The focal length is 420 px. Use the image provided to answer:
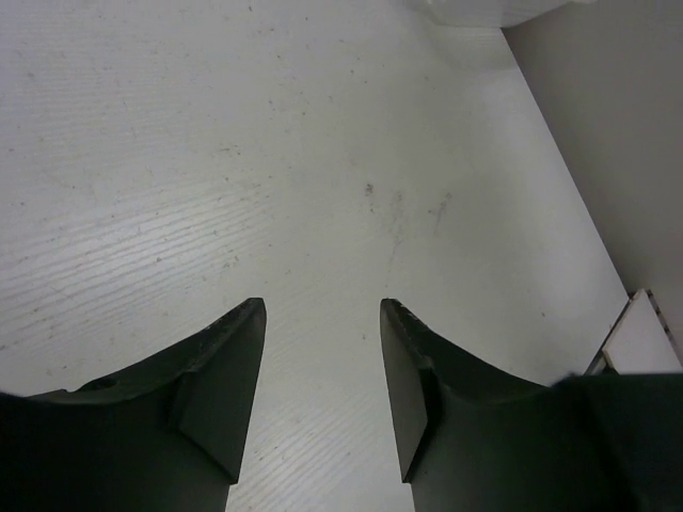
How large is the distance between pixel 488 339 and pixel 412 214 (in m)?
0.131

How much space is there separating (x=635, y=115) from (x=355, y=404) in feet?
1.777

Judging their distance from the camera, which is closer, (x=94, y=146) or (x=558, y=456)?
(x=558, y=456)

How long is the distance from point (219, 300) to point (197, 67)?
15.1cm

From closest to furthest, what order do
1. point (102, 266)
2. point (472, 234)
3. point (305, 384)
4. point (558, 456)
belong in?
point (558, 456) → point (102, 266) → point (305, 384) → point (472, 234)

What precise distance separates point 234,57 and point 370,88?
0.128 metres

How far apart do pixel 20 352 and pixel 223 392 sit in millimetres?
135

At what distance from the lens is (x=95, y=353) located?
193 millimetres

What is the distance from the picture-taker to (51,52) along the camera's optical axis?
8.50 inches

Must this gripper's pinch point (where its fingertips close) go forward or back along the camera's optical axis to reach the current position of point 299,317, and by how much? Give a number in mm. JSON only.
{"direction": "forward", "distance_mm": 113}

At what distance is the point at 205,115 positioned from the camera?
0.852ft

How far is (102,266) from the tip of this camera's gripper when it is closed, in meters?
0.123

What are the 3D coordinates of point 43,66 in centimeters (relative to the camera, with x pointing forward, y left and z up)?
(21.2, 14.9, 10.1)

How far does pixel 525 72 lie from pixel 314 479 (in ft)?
1.990

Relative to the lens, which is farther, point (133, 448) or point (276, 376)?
point (276, 376)

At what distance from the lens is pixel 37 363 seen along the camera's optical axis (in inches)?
7.08

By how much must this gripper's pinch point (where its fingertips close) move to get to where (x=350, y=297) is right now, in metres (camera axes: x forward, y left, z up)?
(0.141, -0.017, -0.008)

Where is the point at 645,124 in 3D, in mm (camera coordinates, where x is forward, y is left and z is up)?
(531, -402, 178)

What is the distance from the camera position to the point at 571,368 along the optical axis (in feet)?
1.435

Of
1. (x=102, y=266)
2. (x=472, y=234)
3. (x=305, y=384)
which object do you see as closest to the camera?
(x=102, y=266)

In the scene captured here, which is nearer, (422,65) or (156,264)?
(156,264)

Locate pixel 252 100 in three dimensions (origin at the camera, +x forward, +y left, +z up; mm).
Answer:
(284, 56, 111)

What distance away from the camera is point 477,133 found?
0.448m

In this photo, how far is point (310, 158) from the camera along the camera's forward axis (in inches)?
11.85

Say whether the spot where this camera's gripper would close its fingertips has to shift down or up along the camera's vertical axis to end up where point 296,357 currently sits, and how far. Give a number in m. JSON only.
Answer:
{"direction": "down", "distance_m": 0.042}

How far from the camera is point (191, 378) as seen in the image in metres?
0.079

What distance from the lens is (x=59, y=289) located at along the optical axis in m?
0.191
